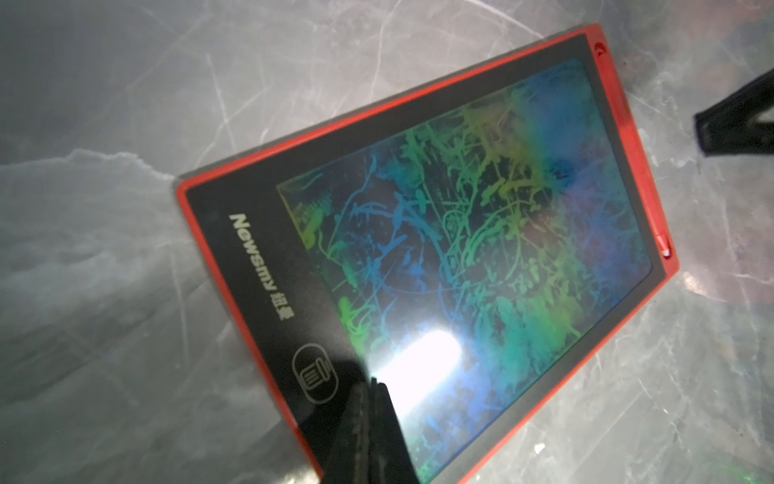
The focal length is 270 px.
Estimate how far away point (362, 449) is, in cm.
6.6
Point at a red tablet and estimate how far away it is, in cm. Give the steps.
Pixel: (436, 247)
Opposite edges: (385, 101), (516, 430)
Span in the image = √((516 − 385)² + (430 − 101)²) = 354 px
Actual span ≈ 14.4 cm
Distance = focal length × actual span ÷ span in the image = 270 × 14.4 ÷ 354 = 11.0 cm
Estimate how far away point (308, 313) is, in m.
0.093
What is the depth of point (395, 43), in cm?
11.1
